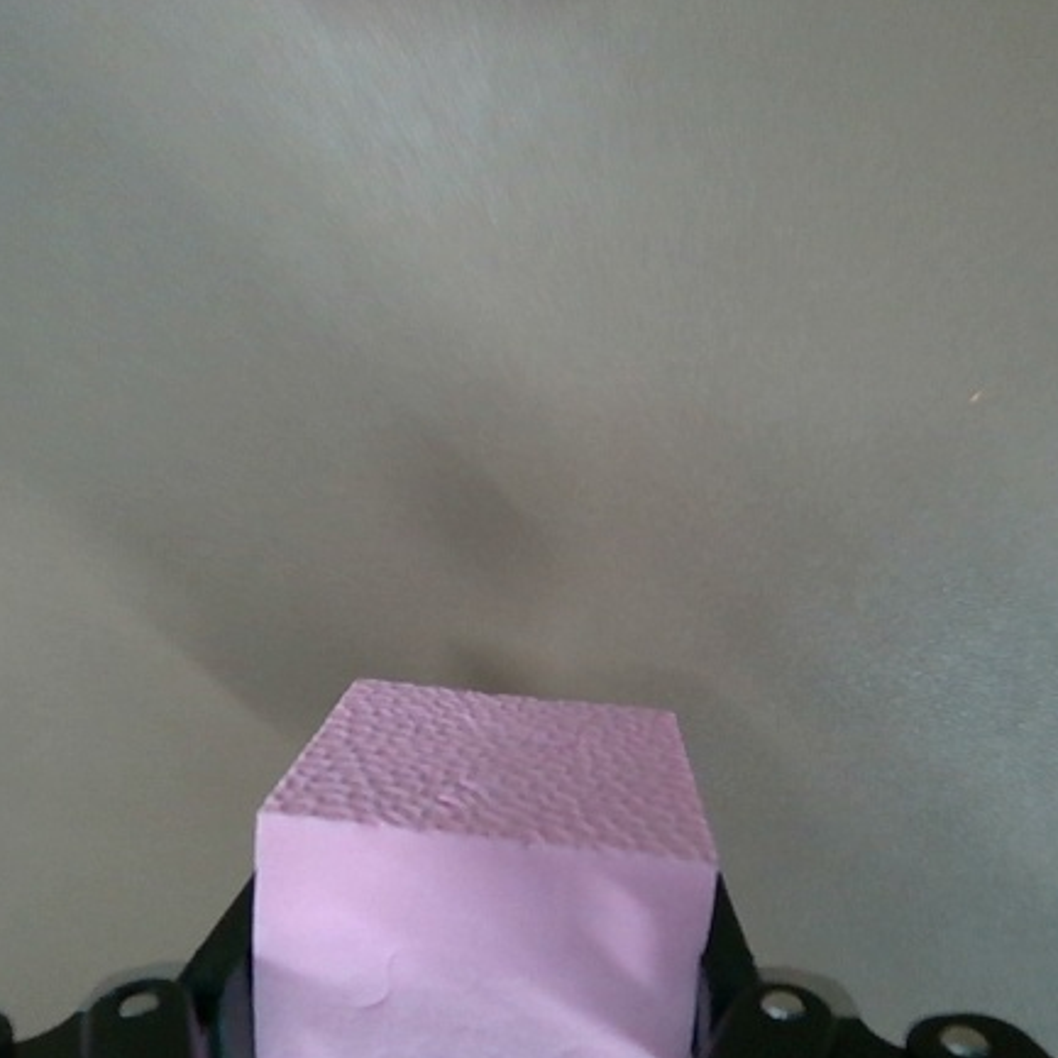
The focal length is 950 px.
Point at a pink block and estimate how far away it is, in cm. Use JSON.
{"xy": [485, 868], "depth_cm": 12.3}
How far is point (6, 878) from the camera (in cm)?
26.6
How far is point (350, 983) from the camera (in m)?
0.126
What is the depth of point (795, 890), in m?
0.251
